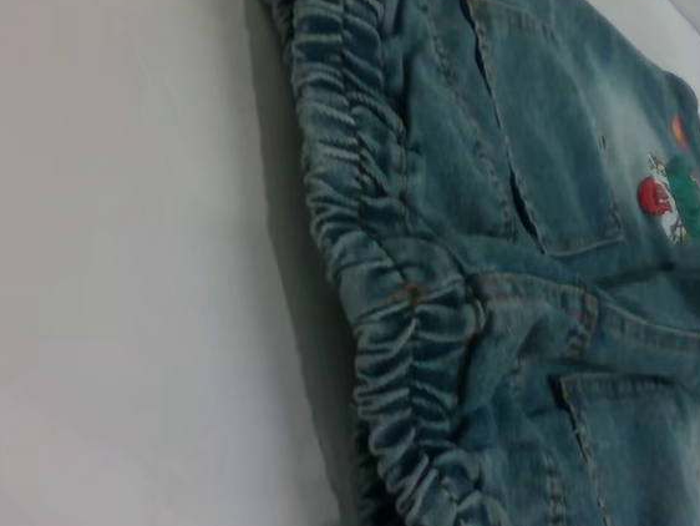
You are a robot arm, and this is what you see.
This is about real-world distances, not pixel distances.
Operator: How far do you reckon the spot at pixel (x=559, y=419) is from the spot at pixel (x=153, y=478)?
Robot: Somewhere around 17.1 centimeters.
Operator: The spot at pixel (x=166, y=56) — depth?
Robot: The camera is 22.3 centimeters from the spot at pixel (x=166, y=56).
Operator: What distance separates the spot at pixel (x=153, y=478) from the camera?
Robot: I'd estimate 18.0 centimeters.
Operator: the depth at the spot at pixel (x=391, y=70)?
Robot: I'd estimate 27.9 centimeters.
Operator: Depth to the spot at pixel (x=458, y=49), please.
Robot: It's about 33.6 centimeters away.
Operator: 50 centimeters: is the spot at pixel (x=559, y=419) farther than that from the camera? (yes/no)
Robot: no
